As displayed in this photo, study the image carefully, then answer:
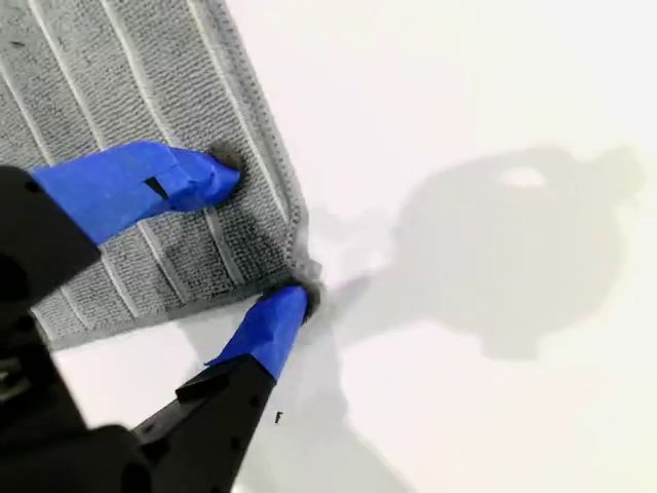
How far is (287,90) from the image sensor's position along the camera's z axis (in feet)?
0.441

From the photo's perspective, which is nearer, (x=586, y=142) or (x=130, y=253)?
(x=586, y=142)

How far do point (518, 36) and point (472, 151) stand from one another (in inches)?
1.11

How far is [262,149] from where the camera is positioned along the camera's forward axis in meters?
0.140

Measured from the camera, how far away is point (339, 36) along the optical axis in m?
0.125

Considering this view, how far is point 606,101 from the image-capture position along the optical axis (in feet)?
0.361

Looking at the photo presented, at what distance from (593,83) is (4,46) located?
0.178 meters

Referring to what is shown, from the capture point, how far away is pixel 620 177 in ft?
0.374

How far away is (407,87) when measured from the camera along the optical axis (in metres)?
0.122

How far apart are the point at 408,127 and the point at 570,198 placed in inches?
1.78

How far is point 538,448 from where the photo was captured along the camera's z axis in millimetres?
141

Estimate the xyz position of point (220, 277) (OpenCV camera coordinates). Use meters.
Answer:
(-0.038, 0.011, 0.158)

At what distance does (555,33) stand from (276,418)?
14.4 centimetres

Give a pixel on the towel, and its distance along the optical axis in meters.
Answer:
[104,92], 0.148 meters

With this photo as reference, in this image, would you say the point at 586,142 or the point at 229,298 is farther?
the point at 229,298

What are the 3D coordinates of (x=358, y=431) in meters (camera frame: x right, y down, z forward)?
(0.009, 0.063, 0.157)

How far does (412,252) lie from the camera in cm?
13.6
